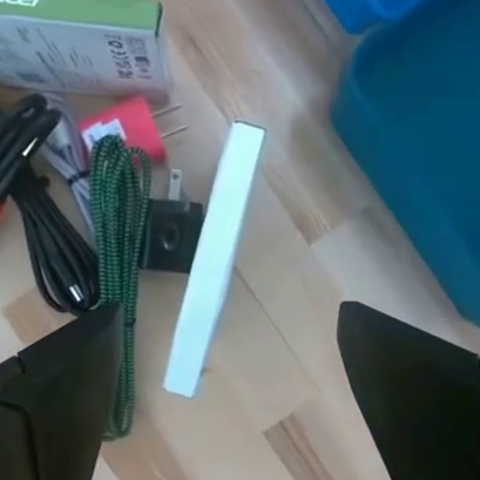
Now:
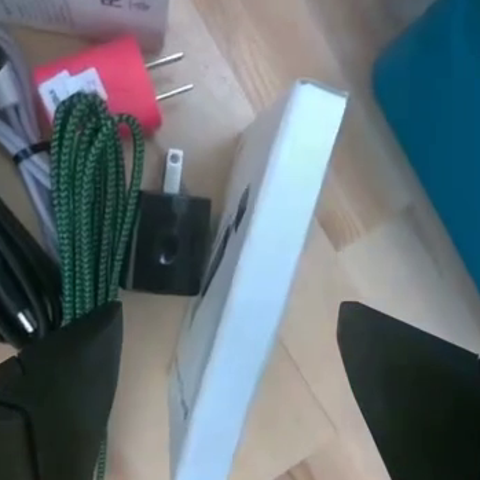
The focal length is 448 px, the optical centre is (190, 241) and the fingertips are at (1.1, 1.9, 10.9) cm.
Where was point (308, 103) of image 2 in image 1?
[238, 136]
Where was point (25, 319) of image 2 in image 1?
[75, 292]
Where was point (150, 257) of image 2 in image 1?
[159, 245]
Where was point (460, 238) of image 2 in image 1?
[409, 231]
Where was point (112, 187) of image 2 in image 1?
[131, 197]
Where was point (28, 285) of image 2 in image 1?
[77, 267]
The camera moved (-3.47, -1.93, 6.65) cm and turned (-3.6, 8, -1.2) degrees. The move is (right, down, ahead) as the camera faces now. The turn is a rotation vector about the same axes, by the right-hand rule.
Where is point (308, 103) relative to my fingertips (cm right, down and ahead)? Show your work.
Match in image 1: (238, 136)
Lens distortion: small
Without the rotation = (238, 136) rotated by (3.6, -8, 1.2) degrees = (178, 107)
Disparity in x = 178 - 308 = -130 px
Pixels from centre = 178 - 190 = -12 px
Depth = (focal length × move right - pixels from centre × move ahead) / disparity = (448 × (-3.47) - (-12) × 6.65) / (-130) = (-1554.56 - (-79.8)) / (-130) = -1474.76 / (-130) = 11.3 cm
Right of the camera = (x - centre x) × depth / focal length = (308 - 190) × 11.3 / 448 = 3.0 cm
Down from the camera = (y - centre y) × depth / focal length = (103 - 241) × 11.3 / 448 = -3.5 cm
Offset = (right, down, depth) - fingertips = (3.0, -3.5, 11.3) - (1.1, 1.9, 10.9) = (1.9, -5.4, 0.4) cm
Between the fingers? no
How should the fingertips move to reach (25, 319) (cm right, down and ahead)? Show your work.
Match in image 1: (75, 292)
Lens distortion: small
Without the rotation = (75, 292) rotated by (3.6, -8, 1.2) degrees = (5, 262)
Disparity in y = 262 - 319 = -57 px
Pixels from centre = 262 - 241 = 21 px
Depth = (focal length × move down - pixels from centre × move ahead) / disparity = (448 × (-1.93) - 21 × 6.65) / (-57) = (-864.64 - 139.65) / (-57) = -1004.29 / (-57) = 17.6 cm
Right of the camera = (x - centre x) × depth / focal length = (25 - 190) × 17.6 / 448 = -6.5 cm
Down from the camera = (y - centre y) × depth / focal length = (319 - 241) × 17.6 / 448 = 3.1 cm
Offset = (right, down, depth) - fingertips = (-6.5, 3.1, 17.6) - (1.1, 1.9, 10.9) = (-7.6, 1.2, 6.7) cm
Between the fingers? no
